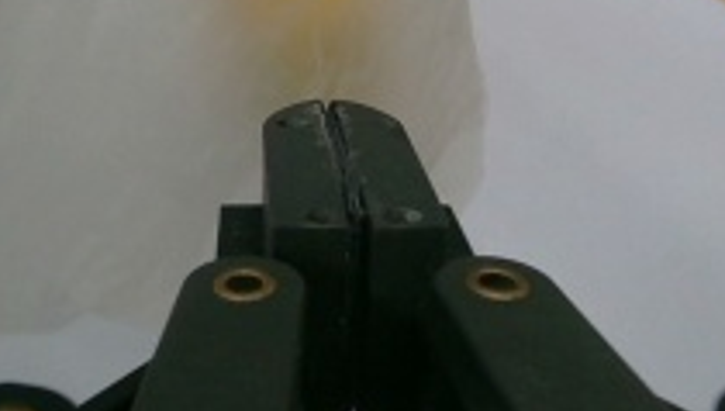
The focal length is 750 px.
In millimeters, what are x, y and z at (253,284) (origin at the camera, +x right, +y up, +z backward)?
(-11, -8, -75)

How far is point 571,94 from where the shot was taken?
380 millimetres

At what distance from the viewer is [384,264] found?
80 mm

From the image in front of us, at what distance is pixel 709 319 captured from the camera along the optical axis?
1.047 feet

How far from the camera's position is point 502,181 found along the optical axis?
35.6 centimetres

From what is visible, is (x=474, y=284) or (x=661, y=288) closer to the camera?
(x=474, y=284)

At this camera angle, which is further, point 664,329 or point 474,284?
point 664,329

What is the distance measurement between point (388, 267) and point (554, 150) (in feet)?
0.98

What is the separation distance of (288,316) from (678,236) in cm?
30.4

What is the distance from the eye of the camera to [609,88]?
38.1 centimetres

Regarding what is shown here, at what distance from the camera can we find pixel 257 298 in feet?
0.23

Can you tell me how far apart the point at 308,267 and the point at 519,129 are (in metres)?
0.30

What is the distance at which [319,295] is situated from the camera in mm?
81

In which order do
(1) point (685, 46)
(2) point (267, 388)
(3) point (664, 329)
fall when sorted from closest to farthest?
(2) point (267, 388), (3) point (664, 329), (1) point (685, 46)

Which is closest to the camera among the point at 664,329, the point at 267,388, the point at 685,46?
the point at 267,388

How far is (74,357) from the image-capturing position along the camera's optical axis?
0.33 metres

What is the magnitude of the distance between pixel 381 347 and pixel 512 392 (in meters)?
0.02

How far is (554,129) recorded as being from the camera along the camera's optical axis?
0.37m

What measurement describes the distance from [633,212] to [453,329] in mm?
295

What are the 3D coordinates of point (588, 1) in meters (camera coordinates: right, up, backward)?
(0.121, 0.110, -0.411)

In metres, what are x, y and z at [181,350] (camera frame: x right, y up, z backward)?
(-0.015, -0.012, -0.064)

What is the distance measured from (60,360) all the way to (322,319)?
281 millimetres

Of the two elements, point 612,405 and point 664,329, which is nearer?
point 612,405
